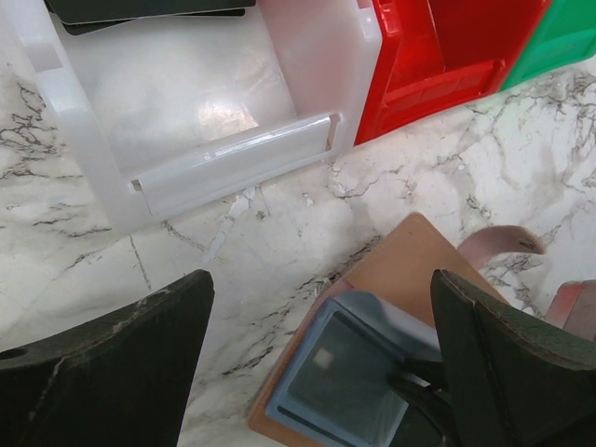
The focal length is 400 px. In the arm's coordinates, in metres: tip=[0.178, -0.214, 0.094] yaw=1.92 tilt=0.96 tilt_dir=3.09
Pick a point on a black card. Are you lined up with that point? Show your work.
Black card: pixel (76, 30)
Spot straight below the gripper: (252, 260)
Offset right in the picture ≈ -0.080 m
Offset up in the picture ≈ 0.105 m
Picture right, in the arm's axes = (cos(yaw), sin(yaw)) = (cos(1.92), sin(1.92)) = (-0.342, 0.940)
Picture up, in the arm's axes = (-sin(yaw), cos(yaw)) = (-0.940, -0.342)
Move = offset right * picture right + offset up * picture up = -0.080 * (-0.342, 0.940) + 0.105 * (-0.940, -0.342) = (-0.071, -0.111) m
Target = tip + move = (0.178, -0.214) + (-0.071, -0.111) = (0.107, -0.325) m
Length of the move = sqrt((-0.071)^2 + (-0.111)^2) = 0.132 m
Lined up (within 0.02 m)? 0.132 >= 0.02, so no
